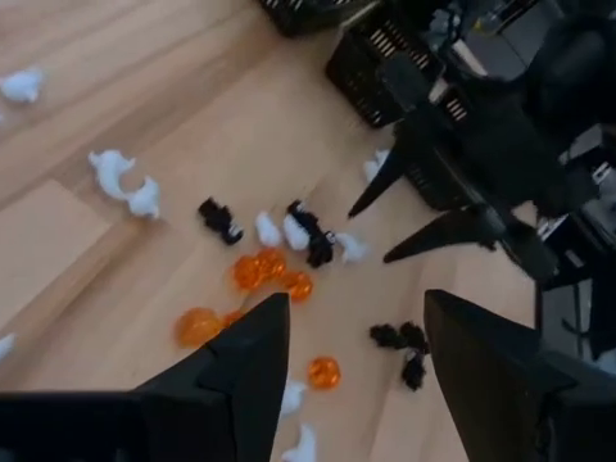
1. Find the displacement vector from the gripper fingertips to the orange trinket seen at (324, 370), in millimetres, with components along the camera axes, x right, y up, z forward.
[-11, -76, 183]
